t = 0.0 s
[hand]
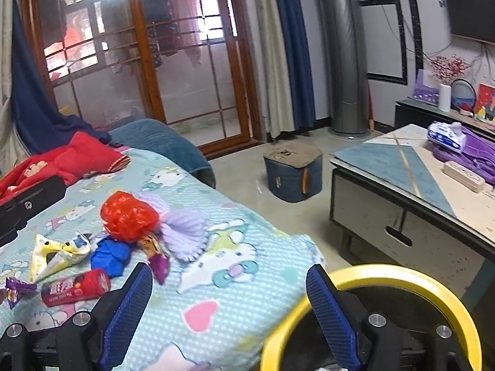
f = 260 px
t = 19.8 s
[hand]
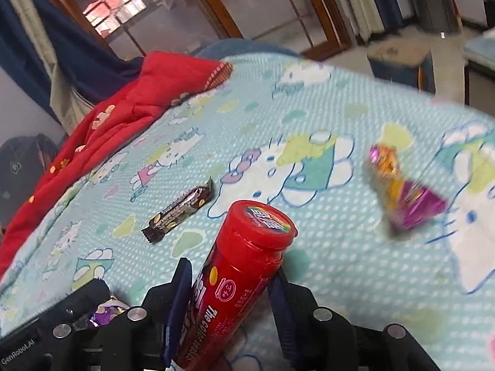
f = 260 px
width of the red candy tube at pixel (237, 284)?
About 2.8 cm
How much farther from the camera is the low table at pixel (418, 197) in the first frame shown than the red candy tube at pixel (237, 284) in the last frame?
44.8 cm
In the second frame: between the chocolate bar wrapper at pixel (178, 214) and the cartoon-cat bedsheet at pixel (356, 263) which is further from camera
The chocolate bar wrapper
